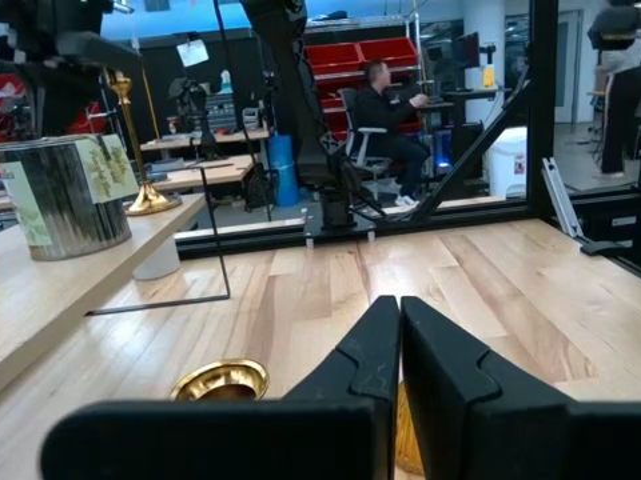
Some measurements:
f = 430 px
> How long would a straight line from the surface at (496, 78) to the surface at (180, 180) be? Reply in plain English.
The distance is about 3.14 m.
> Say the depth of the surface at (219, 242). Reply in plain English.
About 0.74 m from the camera.
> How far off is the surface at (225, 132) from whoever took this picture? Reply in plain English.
The camera is 4.65 m from the surface at (225, 132).
